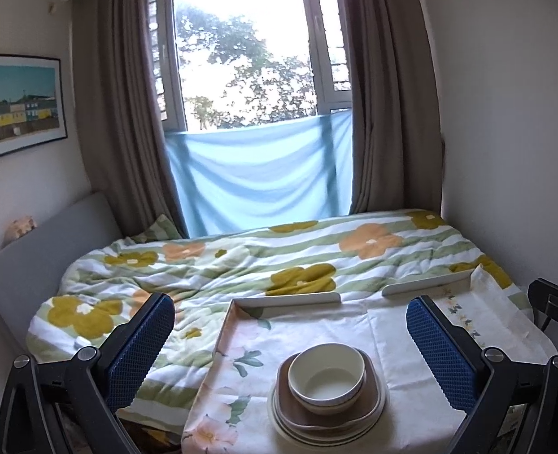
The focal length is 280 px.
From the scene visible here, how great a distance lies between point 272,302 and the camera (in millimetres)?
646

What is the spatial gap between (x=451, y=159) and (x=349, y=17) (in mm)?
973

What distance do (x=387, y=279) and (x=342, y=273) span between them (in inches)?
7.04

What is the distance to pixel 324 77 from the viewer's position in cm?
149.1

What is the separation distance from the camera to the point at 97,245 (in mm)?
1292

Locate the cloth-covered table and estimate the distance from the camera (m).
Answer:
(399,337), 0.493 m

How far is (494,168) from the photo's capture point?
3.037 ft

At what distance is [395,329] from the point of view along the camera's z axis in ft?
1.70

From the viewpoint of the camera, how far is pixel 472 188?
1134 millimetres

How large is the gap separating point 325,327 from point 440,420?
323mm

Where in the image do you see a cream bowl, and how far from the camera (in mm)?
(328, 376), 375 mm

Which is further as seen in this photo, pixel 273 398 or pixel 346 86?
pixel 346 86

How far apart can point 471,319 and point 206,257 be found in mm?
1114

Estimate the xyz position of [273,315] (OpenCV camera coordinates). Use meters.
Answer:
(-0.013, 0.209, 0.631)

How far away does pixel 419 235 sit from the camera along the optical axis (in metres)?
1.20

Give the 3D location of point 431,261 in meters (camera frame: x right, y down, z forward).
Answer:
(0.626, 0.147, 1.012)

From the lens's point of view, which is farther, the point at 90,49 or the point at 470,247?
the point at 90,49

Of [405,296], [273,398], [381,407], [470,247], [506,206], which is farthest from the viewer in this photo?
[470,247]

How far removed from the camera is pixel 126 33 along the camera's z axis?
1124mm
